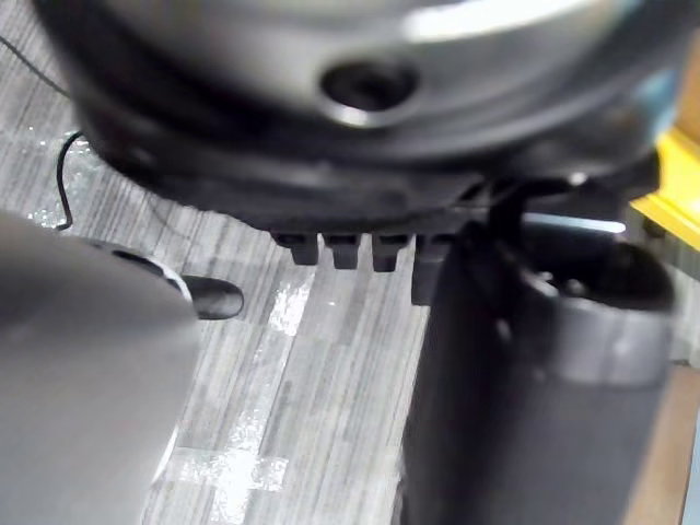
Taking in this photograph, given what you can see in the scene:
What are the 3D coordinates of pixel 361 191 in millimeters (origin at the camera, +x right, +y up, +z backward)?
(0, 14, -50)

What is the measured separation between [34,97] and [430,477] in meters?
0.752

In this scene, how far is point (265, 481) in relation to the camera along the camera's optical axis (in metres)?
0.609

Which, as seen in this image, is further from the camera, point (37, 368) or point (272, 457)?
point (272, 457)

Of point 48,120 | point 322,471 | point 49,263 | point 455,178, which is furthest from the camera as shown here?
point 322,471

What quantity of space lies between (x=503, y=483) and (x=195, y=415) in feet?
2.073

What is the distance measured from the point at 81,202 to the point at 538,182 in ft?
2.224

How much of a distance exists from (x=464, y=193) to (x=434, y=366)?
0.032 meters

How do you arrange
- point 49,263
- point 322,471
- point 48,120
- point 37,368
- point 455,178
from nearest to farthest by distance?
point 455,178 < point 37,368 < point 49,263 < point 48,120 < point 322,471

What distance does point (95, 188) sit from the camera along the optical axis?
1.711 ft

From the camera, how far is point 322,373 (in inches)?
25.07

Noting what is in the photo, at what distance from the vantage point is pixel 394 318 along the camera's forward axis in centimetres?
68.4

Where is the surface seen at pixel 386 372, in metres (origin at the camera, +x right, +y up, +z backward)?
(0.047, -0.193, -0.691)

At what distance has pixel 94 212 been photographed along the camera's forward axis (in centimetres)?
52.3

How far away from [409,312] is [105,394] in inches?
23.97

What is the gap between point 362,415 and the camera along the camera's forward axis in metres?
0.677

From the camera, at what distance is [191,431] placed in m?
0.569

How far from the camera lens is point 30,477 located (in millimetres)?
85

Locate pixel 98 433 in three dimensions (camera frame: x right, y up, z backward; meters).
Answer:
(-0.091, -0.052, -0.112)

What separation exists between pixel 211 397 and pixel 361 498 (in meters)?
0.386

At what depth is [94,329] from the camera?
13.6 centimetres

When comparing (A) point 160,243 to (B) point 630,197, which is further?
(A) point 160,243
